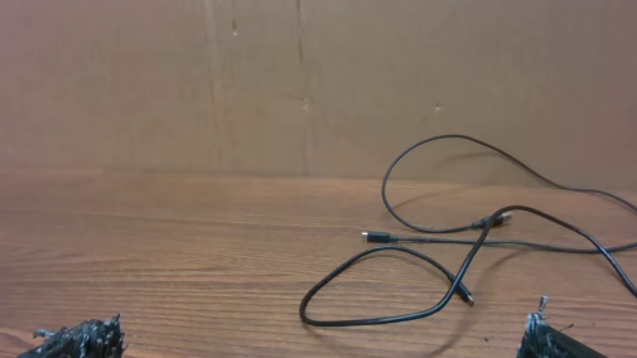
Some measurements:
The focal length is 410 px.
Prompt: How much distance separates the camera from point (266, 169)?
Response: 0.675 m.

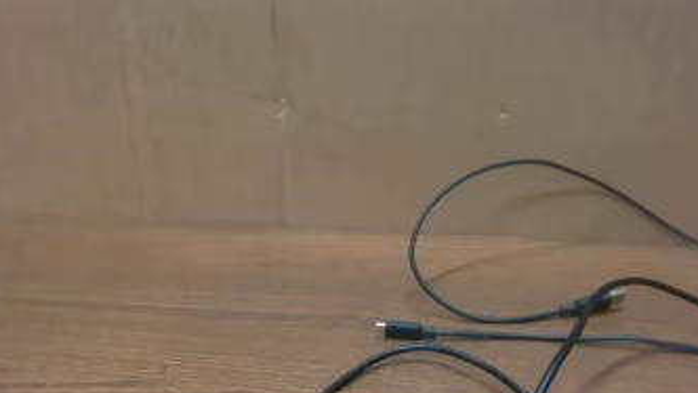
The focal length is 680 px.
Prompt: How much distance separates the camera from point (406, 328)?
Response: 0.470 m.

